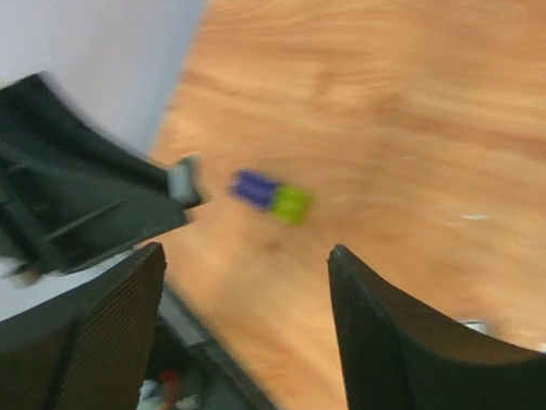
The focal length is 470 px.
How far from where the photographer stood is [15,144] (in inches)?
8.78

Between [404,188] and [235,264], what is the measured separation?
212mm

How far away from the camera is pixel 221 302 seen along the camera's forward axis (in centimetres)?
50.7

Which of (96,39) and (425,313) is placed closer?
(425,313)

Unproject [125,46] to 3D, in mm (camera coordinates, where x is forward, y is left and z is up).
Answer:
(701, 224, 242)

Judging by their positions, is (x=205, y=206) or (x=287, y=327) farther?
(x=205, y=206)

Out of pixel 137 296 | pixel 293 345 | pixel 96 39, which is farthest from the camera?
pixel 96 39

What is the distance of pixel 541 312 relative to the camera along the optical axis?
0.274 m

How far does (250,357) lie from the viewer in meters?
0.454

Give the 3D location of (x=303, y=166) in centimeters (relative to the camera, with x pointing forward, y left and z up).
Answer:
(45.4, -2.9, 3.8)

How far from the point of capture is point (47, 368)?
6.9cm

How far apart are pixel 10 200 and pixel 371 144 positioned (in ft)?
0.903

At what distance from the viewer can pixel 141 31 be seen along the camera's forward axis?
27.77 inches

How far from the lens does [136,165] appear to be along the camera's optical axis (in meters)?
0.239

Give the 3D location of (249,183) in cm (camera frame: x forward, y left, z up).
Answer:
(47.9, 2.5, 2.2)

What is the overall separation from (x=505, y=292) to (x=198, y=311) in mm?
337

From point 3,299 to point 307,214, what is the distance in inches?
22.04

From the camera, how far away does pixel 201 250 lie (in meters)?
0.559

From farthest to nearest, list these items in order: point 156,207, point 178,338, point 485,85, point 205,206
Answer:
point 205,206 > point 178,338 > point 485,85 > point 156,207

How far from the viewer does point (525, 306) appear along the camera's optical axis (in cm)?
28.1

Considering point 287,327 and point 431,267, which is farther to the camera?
point 287,327

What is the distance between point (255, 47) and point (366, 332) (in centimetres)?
52.1

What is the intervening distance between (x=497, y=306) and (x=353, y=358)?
0.734 ft
